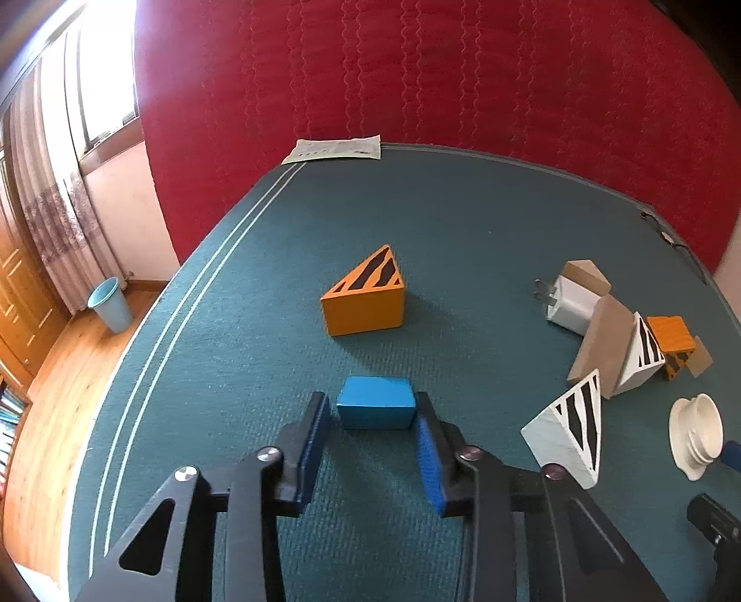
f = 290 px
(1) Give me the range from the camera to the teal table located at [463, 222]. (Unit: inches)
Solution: 9.3
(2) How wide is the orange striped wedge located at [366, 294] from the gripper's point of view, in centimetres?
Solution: 4.2
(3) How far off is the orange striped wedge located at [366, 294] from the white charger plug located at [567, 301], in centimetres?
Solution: 12.1
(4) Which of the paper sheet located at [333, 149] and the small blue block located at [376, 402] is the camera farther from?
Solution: paper sheet
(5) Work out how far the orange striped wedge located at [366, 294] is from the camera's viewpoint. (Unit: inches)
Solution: 5.4
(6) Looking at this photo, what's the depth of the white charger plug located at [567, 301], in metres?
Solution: 0.141
